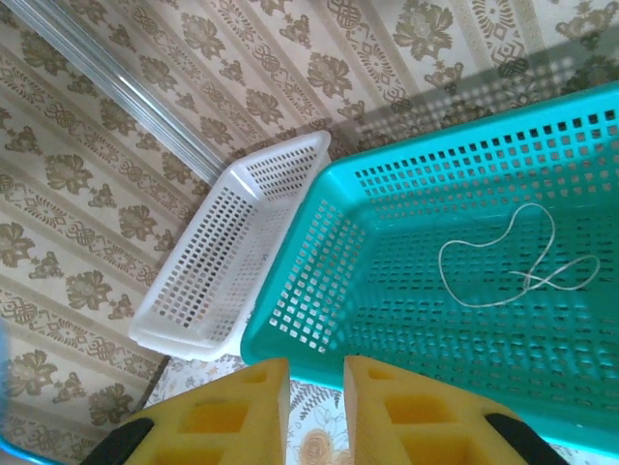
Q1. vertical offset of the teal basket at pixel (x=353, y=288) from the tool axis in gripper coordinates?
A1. 7 inches down.

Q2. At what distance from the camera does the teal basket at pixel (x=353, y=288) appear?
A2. 18 inches.

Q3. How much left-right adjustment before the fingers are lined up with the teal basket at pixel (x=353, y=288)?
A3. 2 inches to the right.

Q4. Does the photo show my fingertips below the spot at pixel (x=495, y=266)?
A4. Yes.

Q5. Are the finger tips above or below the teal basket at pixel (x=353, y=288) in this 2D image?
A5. Below.

